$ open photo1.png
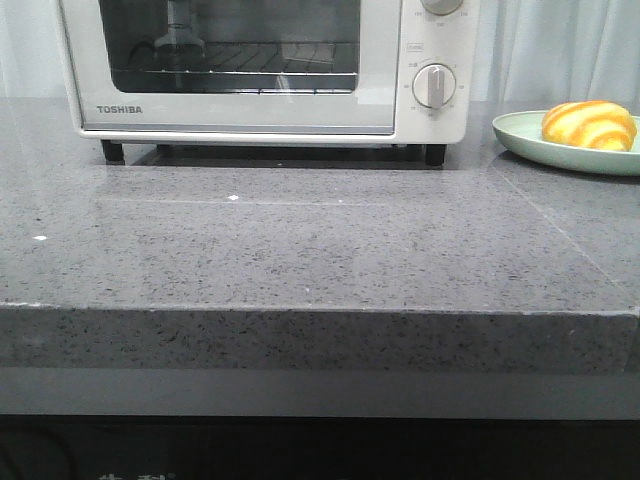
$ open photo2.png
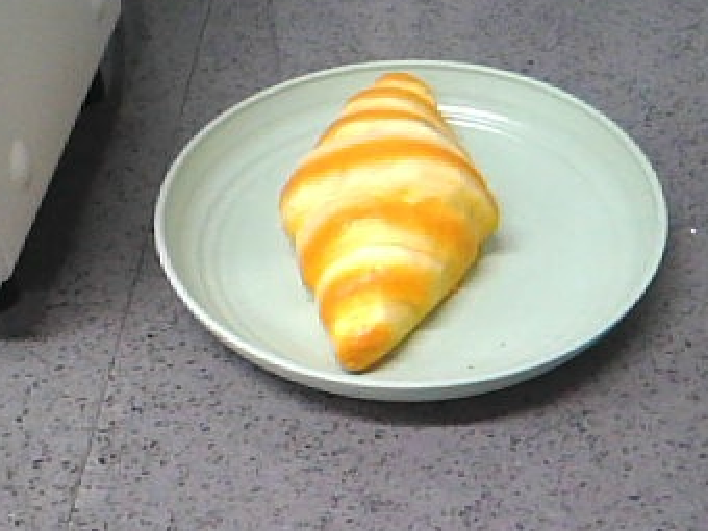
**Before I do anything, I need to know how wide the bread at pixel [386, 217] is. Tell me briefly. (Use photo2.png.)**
Side to side, the width of the bread at pixel [386, 217] is about 8 centimetres.

